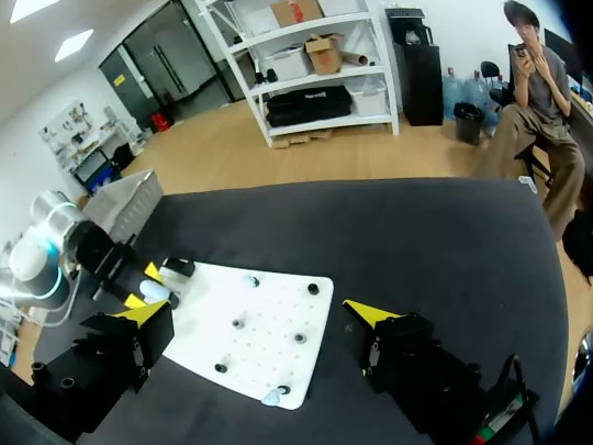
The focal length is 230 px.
Tell me the distance from the viewpoint to the spot at x=176, y=82. Report lengths in meters.
3.151 meters
Tell me how far into the scene the spot at x=90, y=169 sits, measured from the camera. Report lengths in meters.
2.708 meters
So which is further, the board at x=259, y=342 or the spot at x=155, y=128?
the spot at x=155, y=128
For this photo, is the spot at x=282, y=258 or the spot at x=217, y=28 closer to the camera?
the spot at x=282, y=258
How far does the spot at x=264, y=340 lie from the point of view of this shot (meters)?
0.245 meters
Work out how far the spot at x=223, y=355 is from the camera's viewpoint. Report lengths in meters.
0.240 meters
